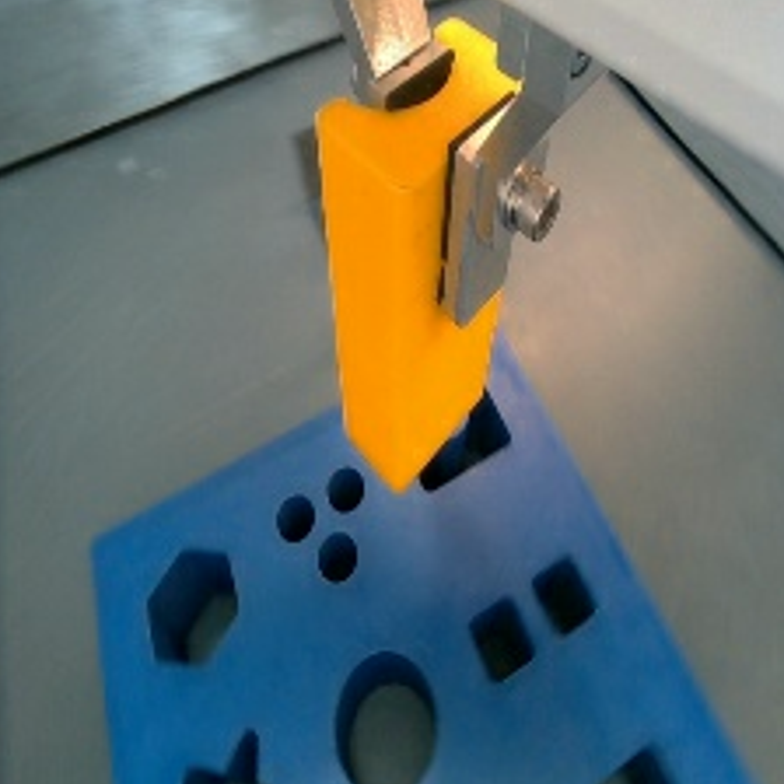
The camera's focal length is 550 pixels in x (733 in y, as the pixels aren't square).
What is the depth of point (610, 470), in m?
0.327
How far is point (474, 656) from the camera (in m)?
0.237
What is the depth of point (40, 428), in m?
0.355
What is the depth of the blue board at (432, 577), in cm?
25.7
